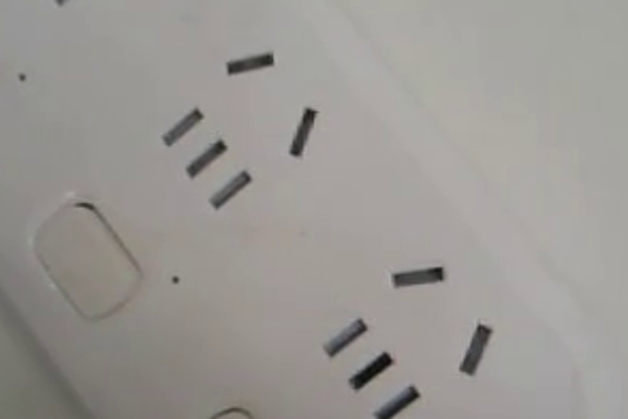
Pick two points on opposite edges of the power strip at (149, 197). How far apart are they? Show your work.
True size ≈ 6.9 cm
Edge pixels: (11, 299), (364, 40)
Apparent size = √((364 - 11)² + (299 - 40)²) = 438 px
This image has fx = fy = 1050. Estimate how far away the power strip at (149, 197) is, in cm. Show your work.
Depth = focal length · true size / apparent size = 1050 · 6.9 / 438 = 16.5 cm
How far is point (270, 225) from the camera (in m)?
0.160
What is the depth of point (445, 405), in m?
0.154
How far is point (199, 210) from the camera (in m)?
0.163
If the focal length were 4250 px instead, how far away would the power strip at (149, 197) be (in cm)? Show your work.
Depth = focal length · true size / apparent size = 4250 · 6.9 / 438 = 67.0 cm
